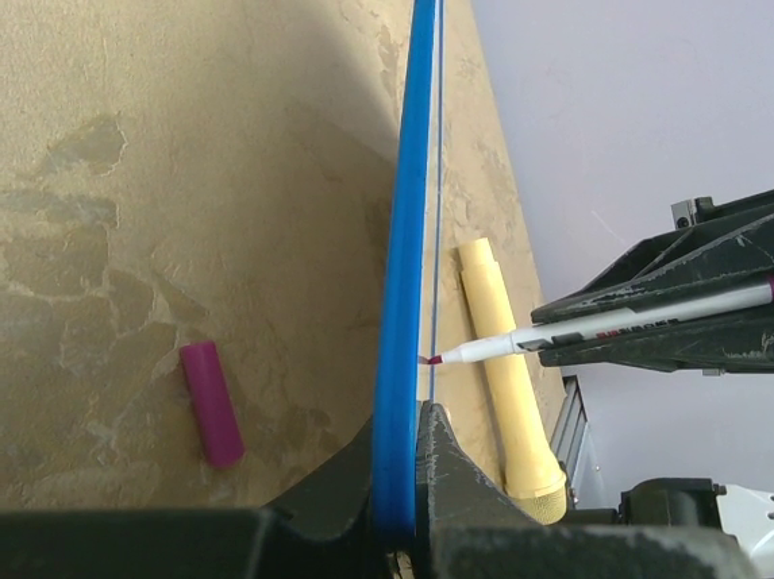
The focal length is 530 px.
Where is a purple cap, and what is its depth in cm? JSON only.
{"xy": [205, 378], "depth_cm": 17.3}
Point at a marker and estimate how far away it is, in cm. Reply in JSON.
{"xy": [626, 320], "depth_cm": 19.1}
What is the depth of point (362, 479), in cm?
9.1
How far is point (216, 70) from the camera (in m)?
0.211
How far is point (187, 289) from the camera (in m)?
0.180
